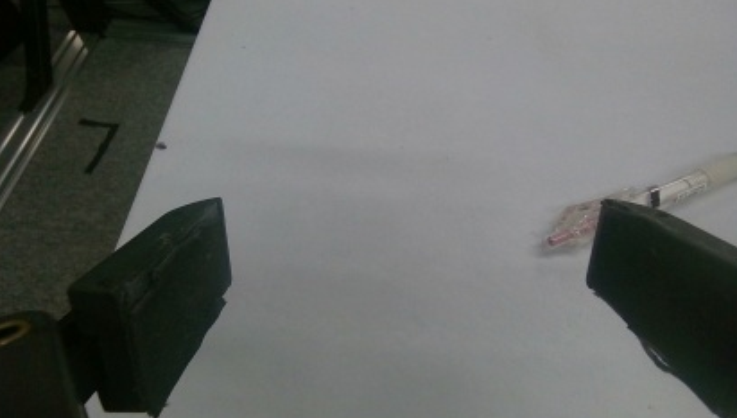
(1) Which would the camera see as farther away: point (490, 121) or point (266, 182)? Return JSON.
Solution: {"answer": "point (490, 121)"}
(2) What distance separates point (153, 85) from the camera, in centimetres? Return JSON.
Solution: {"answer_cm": 109}
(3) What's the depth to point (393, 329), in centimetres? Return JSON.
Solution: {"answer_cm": 14}
